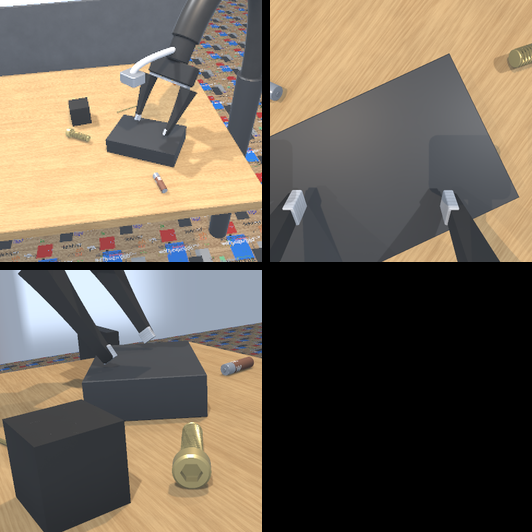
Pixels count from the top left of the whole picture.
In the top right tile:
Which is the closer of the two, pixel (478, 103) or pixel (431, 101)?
pixel (431, 101)
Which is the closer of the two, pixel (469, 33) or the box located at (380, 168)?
box located at (380, 168)
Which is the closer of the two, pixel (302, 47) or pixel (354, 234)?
pixel (354, 234)
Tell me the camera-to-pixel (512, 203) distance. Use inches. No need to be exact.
7
